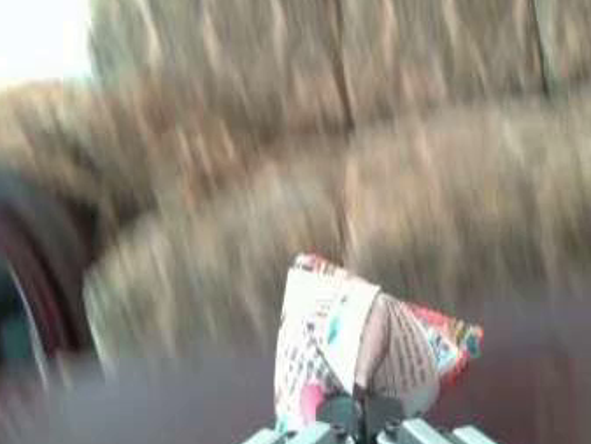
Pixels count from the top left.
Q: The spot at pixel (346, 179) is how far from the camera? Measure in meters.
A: 1.324 meters
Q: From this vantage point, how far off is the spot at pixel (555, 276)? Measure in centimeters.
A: 100.9 centimeters
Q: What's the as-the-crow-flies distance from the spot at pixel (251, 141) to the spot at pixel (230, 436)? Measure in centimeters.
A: 105.7 centimeters
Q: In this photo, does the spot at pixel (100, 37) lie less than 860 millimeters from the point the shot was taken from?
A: no
